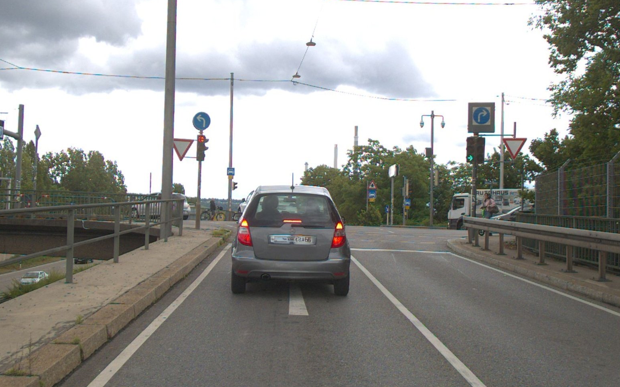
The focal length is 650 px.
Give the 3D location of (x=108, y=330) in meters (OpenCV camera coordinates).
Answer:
(-1.88, 1.22, 6.04)

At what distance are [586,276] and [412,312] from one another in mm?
4834

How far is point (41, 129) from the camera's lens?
79.1 feet

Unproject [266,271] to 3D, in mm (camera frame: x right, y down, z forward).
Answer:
(-595, 1024, 8883)

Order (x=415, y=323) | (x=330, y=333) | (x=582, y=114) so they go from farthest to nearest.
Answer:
(x=582, y=114) > (x=415, y=323) > (x=330, y=333)

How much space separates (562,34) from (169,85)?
11.6m

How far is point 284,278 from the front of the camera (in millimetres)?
8909

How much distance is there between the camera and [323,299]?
30.1ft

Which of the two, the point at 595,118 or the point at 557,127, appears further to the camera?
the point at 557,127

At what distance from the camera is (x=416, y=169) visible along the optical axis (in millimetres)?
61089

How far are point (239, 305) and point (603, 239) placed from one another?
6.54 m

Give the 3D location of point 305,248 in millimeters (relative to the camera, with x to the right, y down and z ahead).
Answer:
(-63, 738, 9057)

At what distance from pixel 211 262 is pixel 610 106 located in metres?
11.3

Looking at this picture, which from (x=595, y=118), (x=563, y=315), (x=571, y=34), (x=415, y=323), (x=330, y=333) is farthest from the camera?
(x=571, y=34)

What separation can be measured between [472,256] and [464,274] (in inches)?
173

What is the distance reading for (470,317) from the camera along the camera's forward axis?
8058 millimetres

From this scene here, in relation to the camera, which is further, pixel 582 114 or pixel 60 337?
pixel 582 114

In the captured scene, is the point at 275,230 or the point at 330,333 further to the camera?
the point at 275,230

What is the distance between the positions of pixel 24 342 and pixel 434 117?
33.3m

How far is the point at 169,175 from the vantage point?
1843cm

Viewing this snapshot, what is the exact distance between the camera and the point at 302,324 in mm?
7335

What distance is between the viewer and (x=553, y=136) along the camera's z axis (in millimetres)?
22024

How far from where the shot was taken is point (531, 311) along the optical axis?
874 centimetres
